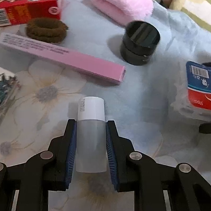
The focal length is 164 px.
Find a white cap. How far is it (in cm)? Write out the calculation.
Position in the image: (91, 109)
Opposite edges: (78, 108), (104, 108)
Apparent size = 104 - 78 = 26 px
Physical size ≈ 1.9 cm
Depth = focal length · physical size / apparent size = 164 · 1.9 / 26 = 12.0 cm
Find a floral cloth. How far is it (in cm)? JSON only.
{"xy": [44, 91], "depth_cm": 13.7}
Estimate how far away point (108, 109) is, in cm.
13.2
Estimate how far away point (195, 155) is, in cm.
11.7
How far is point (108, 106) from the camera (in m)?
0.134
